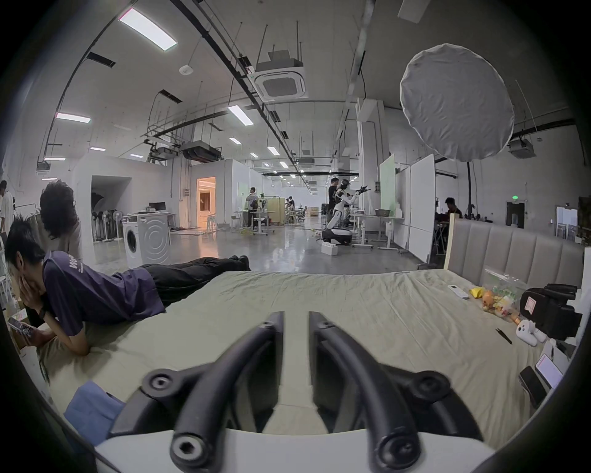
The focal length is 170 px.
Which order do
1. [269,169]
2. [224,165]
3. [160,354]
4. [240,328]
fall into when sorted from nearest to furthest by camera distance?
1. [160,354]
2. [240,328]
3. [224,165]
4. [269,169]

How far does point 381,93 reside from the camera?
4.011 m

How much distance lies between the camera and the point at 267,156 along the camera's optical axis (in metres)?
7.554

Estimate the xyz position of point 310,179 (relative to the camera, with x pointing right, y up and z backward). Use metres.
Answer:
(0.613, 2.455, -7.187)

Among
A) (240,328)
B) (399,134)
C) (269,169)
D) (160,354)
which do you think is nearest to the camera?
(160,354)

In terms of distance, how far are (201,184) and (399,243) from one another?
767.6cm

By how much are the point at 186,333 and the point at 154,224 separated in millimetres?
2330

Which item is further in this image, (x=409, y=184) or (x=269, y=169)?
(x=269, y=169)

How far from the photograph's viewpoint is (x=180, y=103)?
3.951 m

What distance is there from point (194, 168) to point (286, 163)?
4182 millimetres

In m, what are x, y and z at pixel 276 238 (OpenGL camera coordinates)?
(-0.549, -0.031, -4.935)

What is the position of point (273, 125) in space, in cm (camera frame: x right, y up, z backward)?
(-87.0, 433.0, -587.3)

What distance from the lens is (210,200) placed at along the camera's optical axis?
6942 millimetres

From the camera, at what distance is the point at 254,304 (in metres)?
0.658

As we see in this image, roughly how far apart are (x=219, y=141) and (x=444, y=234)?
338.61 inches

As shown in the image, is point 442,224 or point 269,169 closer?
point 442,224

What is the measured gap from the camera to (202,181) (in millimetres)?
6764

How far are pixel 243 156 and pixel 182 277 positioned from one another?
7.854 metres

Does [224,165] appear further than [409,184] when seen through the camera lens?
Yes

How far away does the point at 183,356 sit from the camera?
0.338 meters

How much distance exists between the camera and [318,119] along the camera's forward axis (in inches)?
233.57

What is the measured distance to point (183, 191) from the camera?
6360 mm

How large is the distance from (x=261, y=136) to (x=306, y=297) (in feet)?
25.118
